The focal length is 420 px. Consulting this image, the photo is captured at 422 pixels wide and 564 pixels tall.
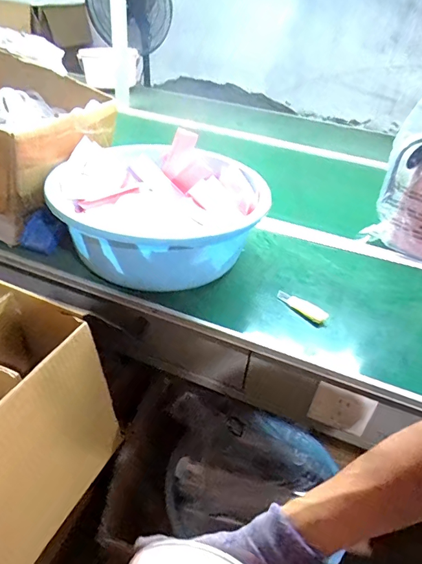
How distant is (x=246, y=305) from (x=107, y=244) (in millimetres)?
248

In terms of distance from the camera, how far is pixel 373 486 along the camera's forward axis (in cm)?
37.6

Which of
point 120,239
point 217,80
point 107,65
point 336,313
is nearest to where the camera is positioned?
point 120,239

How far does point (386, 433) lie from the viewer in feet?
2.034

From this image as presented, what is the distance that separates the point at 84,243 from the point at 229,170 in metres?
0.310

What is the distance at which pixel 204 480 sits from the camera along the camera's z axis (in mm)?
794

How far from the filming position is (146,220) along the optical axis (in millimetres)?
792

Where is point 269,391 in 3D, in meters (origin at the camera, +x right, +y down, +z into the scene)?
(0.096, 0.178, 0.682)

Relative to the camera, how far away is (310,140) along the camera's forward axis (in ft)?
5.205

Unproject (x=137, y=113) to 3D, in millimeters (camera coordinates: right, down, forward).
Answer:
(-256, -588, 1456)

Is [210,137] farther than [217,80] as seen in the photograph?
No

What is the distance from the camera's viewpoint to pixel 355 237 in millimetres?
863

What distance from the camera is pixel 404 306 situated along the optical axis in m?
0.695

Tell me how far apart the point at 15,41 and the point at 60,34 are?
173.6cm

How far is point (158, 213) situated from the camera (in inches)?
31.49

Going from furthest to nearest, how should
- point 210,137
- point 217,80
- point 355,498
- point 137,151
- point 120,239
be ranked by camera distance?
1. point 217,80
2. point 210,137
3. point 137,151
4. point 120,239
5. point 355,498

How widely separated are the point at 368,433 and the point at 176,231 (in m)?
0.487

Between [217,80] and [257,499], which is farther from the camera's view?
[217,80]

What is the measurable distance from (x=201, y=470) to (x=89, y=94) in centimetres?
76.4

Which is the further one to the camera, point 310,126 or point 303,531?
point 310,126

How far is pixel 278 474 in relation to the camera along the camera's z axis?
0.805 metres

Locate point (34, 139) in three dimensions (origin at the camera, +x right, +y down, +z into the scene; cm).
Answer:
(-27.9, -22.6, 66.0)

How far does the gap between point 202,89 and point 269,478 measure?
229.4cm
